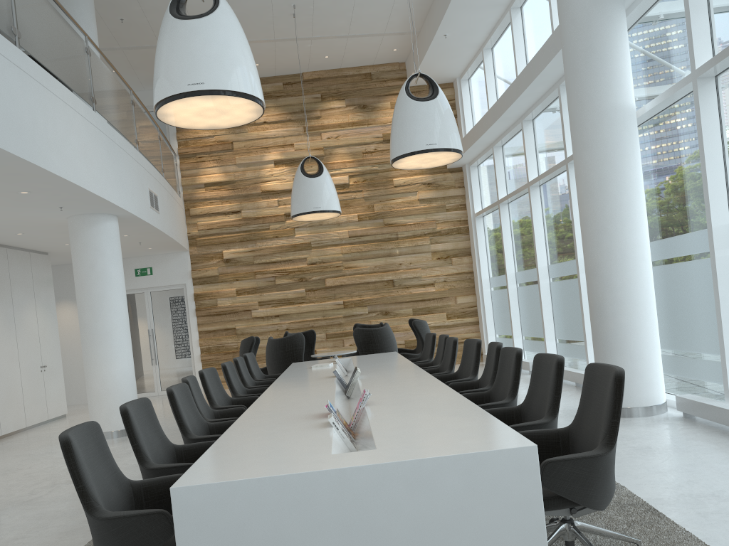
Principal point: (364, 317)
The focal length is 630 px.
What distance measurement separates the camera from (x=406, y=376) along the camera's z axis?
5.69 m

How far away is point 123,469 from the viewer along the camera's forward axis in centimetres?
654

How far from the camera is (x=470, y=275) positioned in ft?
45.3

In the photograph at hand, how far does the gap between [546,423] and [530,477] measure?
1.09 metres

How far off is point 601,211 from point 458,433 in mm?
4302

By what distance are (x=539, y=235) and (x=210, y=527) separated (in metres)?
8.89

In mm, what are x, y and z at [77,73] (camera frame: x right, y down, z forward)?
(-3409, -2896, 7511)

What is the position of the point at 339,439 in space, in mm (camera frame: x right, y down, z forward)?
(-135, 660, 3383)

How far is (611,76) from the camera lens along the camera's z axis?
636cm

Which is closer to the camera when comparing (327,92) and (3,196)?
(3,196)

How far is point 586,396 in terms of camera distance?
3.24 meters

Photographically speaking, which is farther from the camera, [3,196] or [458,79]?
[458,79]

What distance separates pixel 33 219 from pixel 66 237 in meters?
1.76

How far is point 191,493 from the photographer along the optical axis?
2.54 metres

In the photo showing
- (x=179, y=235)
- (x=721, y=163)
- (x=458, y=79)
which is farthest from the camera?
(x=458, y=79)

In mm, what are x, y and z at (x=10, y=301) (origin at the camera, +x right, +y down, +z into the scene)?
(-5836, -246, 10402)

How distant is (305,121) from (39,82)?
7.98m

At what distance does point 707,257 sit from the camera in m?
6.07

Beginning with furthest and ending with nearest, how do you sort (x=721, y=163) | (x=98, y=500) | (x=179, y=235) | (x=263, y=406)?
(x=179, y=235), (x=721, y=163), (x=263, y=406), (x=98, y=500)

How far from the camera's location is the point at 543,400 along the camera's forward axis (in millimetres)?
3876

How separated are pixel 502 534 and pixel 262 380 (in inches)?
235

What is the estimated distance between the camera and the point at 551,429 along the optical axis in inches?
134

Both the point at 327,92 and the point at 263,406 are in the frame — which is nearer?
the point at 263,406
